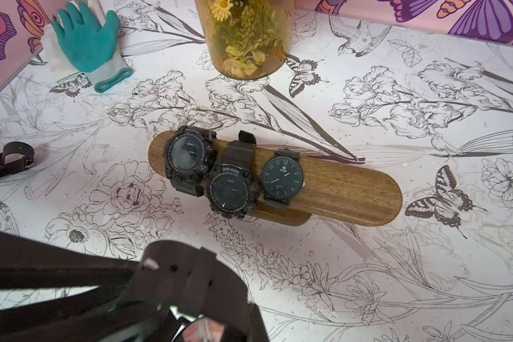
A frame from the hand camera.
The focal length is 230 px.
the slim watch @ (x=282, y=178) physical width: 3.9 cm
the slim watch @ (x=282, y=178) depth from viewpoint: 21.8 cm
